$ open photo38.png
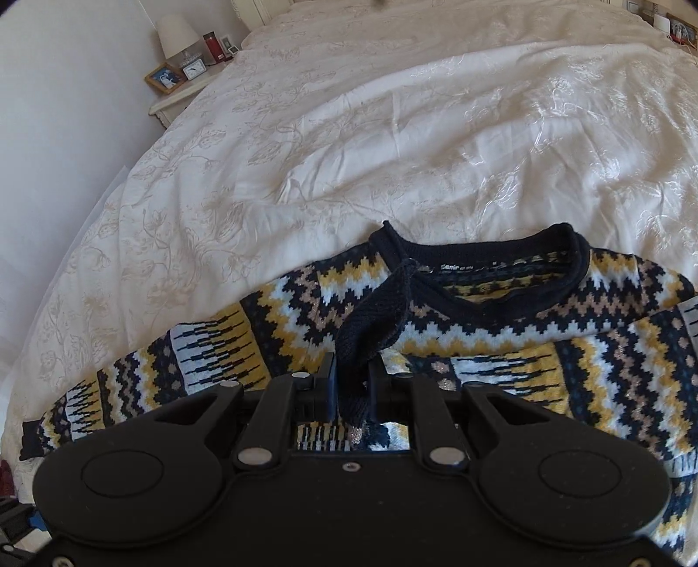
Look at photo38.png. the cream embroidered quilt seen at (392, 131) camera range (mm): 392
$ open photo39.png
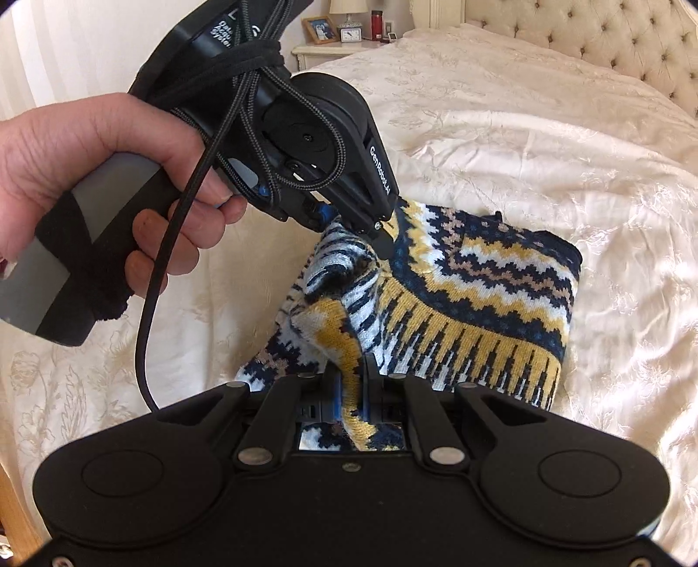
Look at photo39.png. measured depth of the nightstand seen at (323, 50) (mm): 1306
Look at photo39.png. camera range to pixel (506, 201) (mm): 334
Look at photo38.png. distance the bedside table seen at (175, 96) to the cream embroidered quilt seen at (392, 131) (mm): 1392
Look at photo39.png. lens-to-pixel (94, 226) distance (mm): 89
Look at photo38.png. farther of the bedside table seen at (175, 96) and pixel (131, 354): bedside table seen at (175, 96)
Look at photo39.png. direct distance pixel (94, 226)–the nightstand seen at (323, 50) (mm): 1674
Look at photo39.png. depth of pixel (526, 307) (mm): 211
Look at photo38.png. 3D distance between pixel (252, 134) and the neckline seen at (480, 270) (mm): 461
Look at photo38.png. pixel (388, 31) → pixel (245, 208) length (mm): 734
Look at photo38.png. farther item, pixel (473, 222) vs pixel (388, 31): pixel (388, 31)
